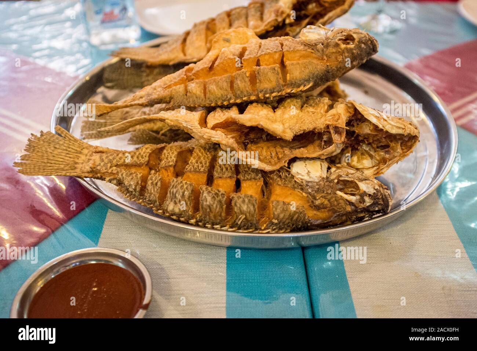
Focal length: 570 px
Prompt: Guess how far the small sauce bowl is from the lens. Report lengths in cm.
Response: 40.3 centimeters

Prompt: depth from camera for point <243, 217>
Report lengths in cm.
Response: 41.1 centimeters

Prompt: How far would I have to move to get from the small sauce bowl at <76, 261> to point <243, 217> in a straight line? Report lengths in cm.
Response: 12.3 centimeters

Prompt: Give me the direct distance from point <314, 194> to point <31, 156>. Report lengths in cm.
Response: 22.2 centimeters

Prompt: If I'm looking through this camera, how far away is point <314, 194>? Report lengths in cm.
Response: 42.0 centimeters

